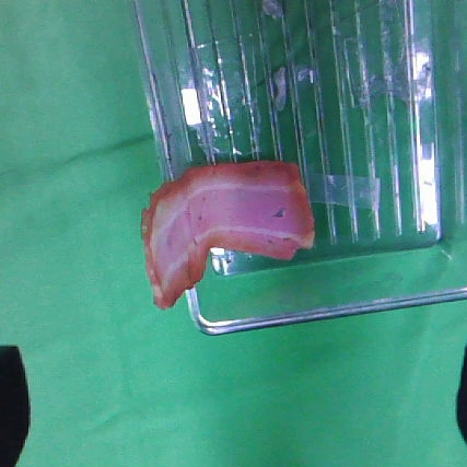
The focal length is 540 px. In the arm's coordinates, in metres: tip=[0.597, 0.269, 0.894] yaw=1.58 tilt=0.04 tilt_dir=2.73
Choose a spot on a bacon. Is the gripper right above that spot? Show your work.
Bacon: pixel (248, 207)
Spot straight below the gripper: (233, 203)
Error right in the image ≈ 0.008 m
Error up in the image ≈ -0.002 m
Image right, in the arm's axes = (cos(yaw), sin(yaw)) = (cos(1.58), sin(1.58)) = (-0.009, 1.000)
Image up, in the arm's axes = (-sin(yaw), cos(yaw)) = (-1.000, -0.009)
Move = error right · image right + error up · image up = 0.008 · (-0.009, 1.000) + (-0.002) · (-1.000, -0.009) = (0.002, 0.008) m
Target = tip + move = (0.597, 0.269) + (0.002, 0.008) = (0.599, 0.277) m
Distance to move = √(0.002² + 0.008²) = 0.008 m
Lined up (within 0.02 m)? 0.008 < 0.02, so yes
